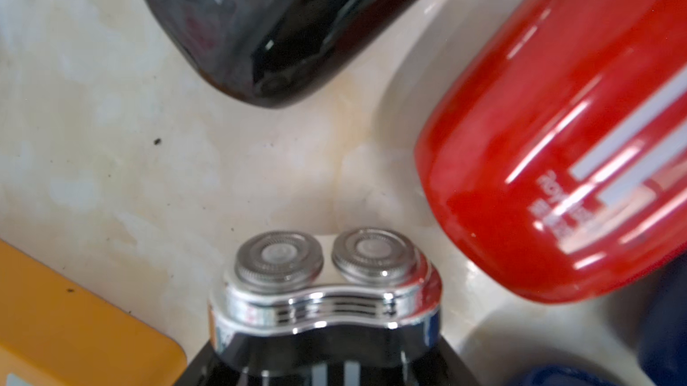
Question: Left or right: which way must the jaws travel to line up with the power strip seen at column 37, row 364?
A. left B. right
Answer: A.

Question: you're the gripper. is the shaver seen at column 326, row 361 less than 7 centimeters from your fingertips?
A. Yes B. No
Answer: A.

